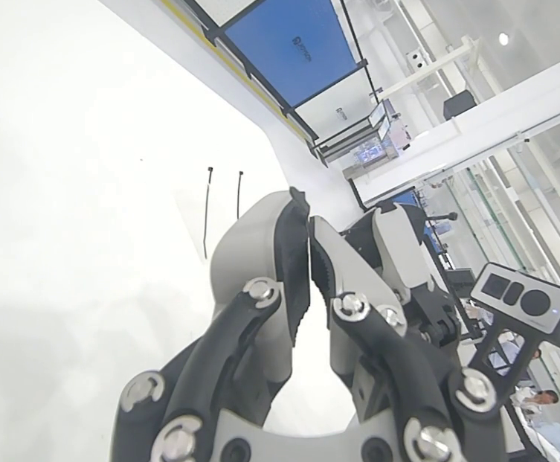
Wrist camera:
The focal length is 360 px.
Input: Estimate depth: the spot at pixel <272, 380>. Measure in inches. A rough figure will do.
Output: Roughly 4 inches
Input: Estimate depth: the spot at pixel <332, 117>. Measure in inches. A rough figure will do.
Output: Roughly 156 inches
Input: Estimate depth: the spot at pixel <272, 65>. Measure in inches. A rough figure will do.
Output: Roughly 113 inches
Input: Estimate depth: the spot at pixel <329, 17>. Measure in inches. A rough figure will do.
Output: Roughly 101 inches
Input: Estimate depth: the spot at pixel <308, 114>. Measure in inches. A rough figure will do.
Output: Roughly 147 inches
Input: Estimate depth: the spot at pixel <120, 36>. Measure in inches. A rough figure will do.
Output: Roughly 16 inches
